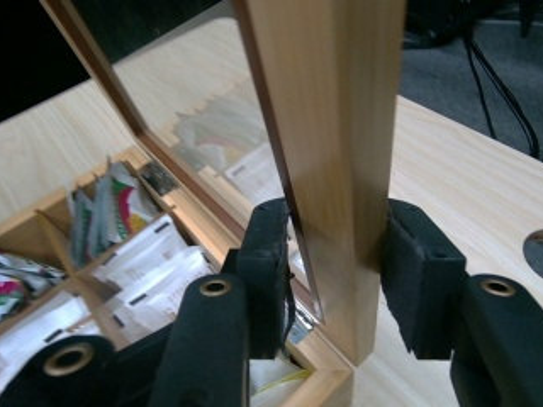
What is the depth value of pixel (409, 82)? 142 centimetres
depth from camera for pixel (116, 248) 23 centimetres
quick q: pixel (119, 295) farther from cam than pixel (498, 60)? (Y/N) N
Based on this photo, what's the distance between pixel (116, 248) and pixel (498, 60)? 169 centimetres
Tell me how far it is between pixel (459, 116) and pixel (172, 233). 130 centimetres
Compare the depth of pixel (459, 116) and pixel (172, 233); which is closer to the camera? pixel (172, 233)
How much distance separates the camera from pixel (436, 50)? 153 centimetres
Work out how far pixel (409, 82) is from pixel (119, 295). 146 centimetres
